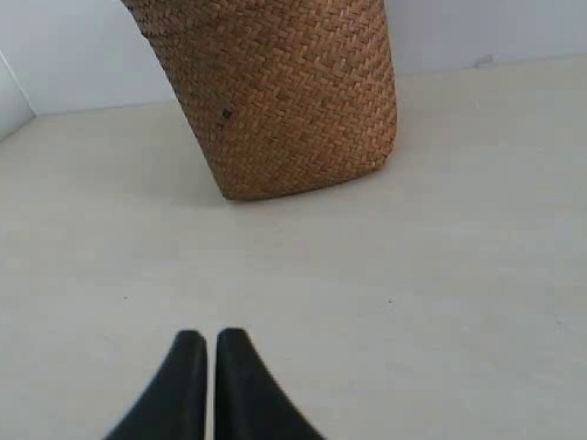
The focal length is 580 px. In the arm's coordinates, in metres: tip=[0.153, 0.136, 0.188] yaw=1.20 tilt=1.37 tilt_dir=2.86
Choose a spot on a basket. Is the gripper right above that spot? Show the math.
Basket: at (272, 49)
Spot straight below the gripper: below the image
Offset right in the image ≈ 0.027 m
Offset up in the image ≈ 0.374 m
Image right, in the arm's axes = (cos(yaw), sin(yaw)) = (cos(1.20), sin(1.20)) = (0.362, 0.932)
Image up, in the arm's axes = (-sin(yaw), cos(yaw)) = (-0.932, 0.362)
Move = offset right × image right + offset up × image up = 0.027 × (0.362, 0.932) + 0.374 × (-0.932, 0.362) = (-0.339, 0.161) m
New position = tip + move = (0.153, 0.136) + (-0.339, 0.161) = (-0.186, 0.297) m
Length of the move = √((-0.339)² + 0.161²) = 0.375 m
Lined up (within 0.02 m)? 0.375 ≥ 0.02, so no
